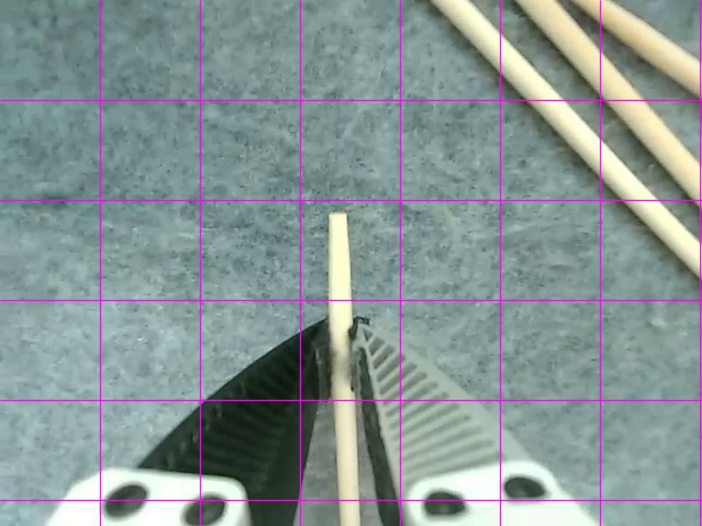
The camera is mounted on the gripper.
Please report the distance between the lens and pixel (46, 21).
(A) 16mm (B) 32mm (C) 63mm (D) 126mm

D

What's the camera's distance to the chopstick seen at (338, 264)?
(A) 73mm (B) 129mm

B

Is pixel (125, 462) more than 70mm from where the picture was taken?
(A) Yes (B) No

A

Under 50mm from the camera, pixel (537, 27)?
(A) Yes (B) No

B

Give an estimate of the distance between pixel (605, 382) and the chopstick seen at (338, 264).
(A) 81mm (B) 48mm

A

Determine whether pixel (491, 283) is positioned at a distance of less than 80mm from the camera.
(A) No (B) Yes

A

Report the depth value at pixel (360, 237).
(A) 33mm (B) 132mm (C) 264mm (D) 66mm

B

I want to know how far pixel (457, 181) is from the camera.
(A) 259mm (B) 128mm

B

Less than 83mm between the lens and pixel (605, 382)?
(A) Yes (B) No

B

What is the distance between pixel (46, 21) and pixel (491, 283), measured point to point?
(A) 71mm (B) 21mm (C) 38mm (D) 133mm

D

